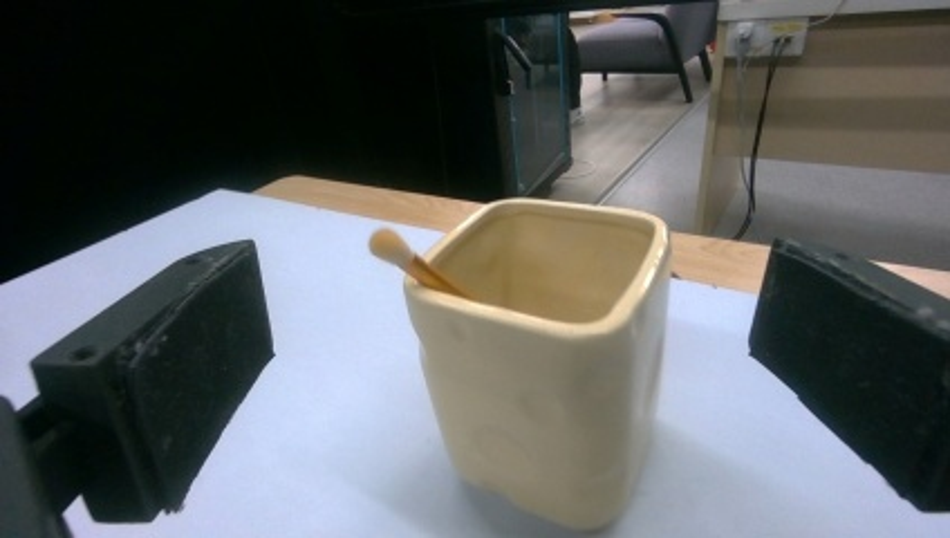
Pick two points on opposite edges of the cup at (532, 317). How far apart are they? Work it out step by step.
Real size ~ 13.2 cm
Endpoints: (513, 503), (545, 202)
Size in the image = sqrt((545 - 513)**2 + (503 - 202)**2) = 303 px
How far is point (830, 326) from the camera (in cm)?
7.6
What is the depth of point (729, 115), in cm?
134.7
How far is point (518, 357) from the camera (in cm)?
15.7
